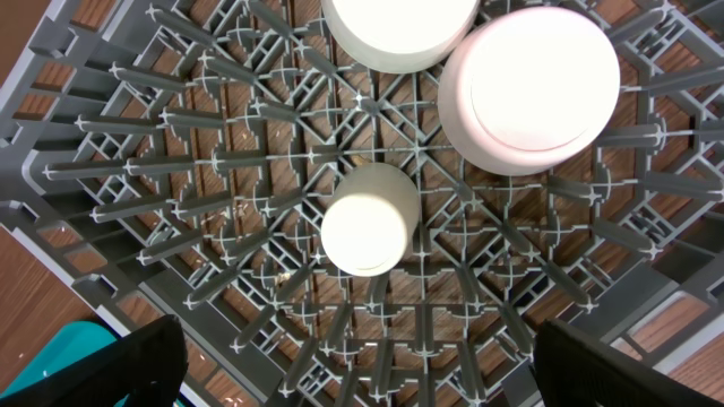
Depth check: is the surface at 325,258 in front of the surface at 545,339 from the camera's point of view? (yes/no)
no
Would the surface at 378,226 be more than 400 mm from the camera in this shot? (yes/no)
no
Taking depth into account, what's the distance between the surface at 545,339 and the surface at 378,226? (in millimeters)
150
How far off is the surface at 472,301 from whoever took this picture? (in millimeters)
282
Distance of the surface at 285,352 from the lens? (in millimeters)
379
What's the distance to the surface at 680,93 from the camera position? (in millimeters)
288
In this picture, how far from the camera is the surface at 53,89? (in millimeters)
308
